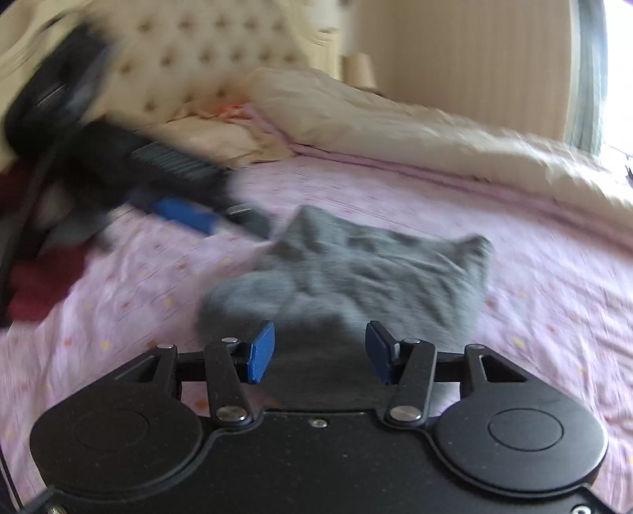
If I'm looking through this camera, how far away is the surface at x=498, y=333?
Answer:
about 23.5 cm
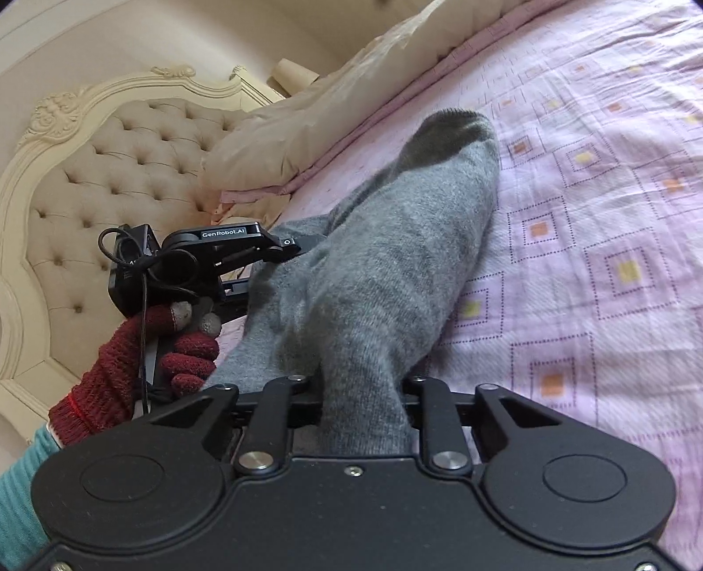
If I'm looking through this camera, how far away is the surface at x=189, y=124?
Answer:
about 108.4 cm
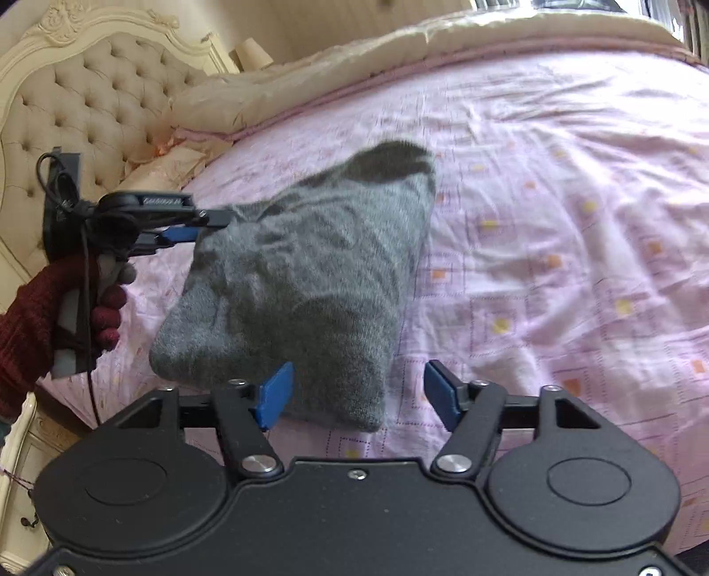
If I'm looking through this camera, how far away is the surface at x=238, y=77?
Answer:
about 92.9 cm
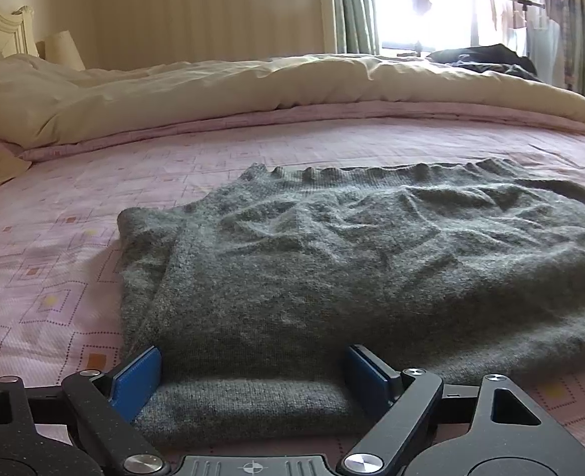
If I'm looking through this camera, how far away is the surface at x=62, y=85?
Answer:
about 68.2 cm
